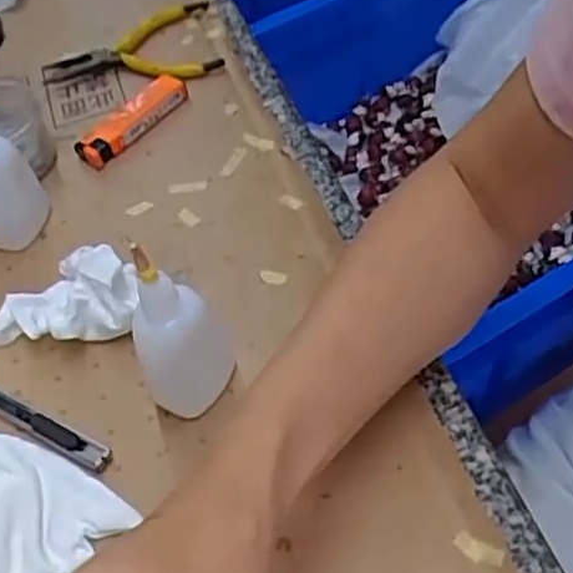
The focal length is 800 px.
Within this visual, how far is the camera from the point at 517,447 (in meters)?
0.506

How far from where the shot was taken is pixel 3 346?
41.1cm

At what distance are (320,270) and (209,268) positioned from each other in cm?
5.9

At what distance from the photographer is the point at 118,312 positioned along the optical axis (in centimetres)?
39.3

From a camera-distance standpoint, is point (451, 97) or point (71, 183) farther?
point (451, 97)

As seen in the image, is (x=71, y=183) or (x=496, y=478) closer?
(x=496, y=478)

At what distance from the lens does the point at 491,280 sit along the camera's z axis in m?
0.385

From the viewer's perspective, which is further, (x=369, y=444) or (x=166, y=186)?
(x=166, y=186)

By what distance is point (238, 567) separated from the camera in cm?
22.9

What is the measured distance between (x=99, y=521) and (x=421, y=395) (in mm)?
156

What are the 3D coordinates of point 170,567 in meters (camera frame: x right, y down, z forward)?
(-0.033, 0.079, 0.224)

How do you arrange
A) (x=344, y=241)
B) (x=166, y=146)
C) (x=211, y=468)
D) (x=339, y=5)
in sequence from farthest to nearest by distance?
(x=339, y=5)
(x=166, y=146)
(x=344, y=241)
(x=211, y=468)

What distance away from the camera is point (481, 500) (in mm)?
342

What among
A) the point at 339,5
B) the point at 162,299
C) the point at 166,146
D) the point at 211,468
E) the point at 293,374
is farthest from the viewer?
the point at 339,5

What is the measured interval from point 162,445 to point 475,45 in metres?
0.572

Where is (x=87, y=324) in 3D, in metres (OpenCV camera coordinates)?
(-0.099, 0.019, 0.397)

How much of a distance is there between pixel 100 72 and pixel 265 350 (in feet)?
0.875

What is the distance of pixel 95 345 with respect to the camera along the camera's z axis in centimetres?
40.2

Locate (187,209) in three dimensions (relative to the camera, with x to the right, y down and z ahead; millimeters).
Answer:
(-57, -44, 456)

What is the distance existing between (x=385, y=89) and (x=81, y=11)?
1.088 ft

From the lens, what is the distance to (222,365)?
38.6cm

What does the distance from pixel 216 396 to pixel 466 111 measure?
524 mm

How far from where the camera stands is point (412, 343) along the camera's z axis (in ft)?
1.111
